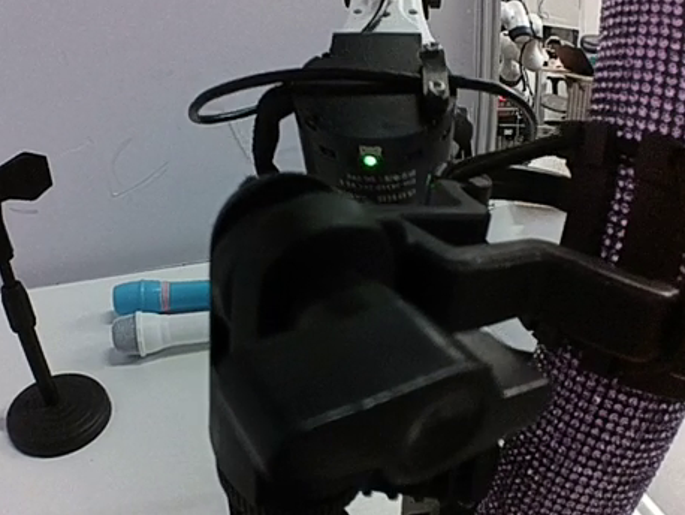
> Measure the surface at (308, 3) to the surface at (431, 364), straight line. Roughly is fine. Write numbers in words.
Seventy-two centimetres
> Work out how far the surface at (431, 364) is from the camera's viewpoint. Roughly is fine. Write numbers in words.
Seven centimetres
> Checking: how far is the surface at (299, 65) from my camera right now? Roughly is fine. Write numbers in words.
Seventy-one centimetres
